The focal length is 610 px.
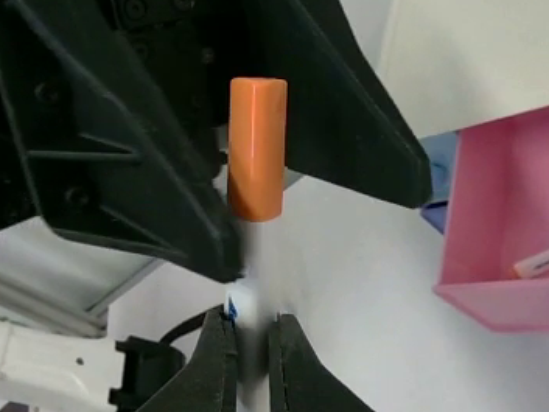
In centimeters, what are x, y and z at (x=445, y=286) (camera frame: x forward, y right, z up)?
(35.2, 9.8, -4.7)

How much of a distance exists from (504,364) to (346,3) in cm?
42.9

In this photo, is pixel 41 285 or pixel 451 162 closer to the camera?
pixel 451 162

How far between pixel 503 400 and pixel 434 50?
0.867 feet

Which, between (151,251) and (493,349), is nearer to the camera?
(151,251)

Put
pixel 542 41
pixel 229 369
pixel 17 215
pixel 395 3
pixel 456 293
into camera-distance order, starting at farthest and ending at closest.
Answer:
1. pixel 395 3
2. pixel 542 41
3. pixel 456 293
4. pixel 17 215
5. pixel 229 369

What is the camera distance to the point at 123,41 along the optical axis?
5.56 inches

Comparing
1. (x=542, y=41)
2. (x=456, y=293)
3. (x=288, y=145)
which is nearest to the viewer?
(x=288, y=145)

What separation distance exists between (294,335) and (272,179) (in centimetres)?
3.4

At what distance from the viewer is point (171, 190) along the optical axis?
12.8 cm

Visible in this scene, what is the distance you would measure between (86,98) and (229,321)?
2.46 inches

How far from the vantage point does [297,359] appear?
10.8cm

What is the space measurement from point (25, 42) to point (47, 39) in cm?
1.6

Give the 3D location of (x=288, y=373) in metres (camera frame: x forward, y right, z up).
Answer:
(0.102, 0.002, -0.028)

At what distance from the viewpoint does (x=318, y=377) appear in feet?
0.327

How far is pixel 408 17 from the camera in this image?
49.7cm

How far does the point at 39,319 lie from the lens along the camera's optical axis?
911 mm

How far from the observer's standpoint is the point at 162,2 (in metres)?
0.183

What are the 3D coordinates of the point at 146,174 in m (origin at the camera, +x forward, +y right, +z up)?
(0.135, -0.028, 0.007)

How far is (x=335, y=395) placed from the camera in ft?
0.301

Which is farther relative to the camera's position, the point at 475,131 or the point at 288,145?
the point at 475,131

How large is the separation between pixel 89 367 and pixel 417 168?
407mm

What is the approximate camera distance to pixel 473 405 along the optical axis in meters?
0.464
